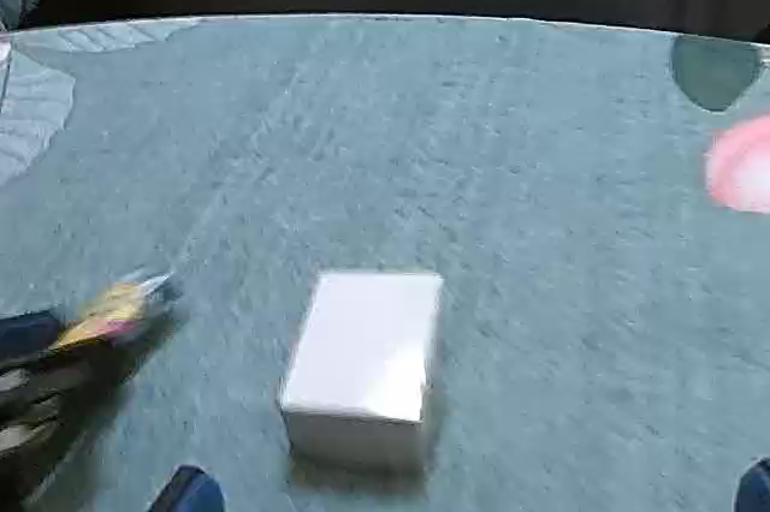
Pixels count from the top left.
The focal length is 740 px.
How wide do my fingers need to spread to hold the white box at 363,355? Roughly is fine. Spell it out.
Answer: Four centimetres.
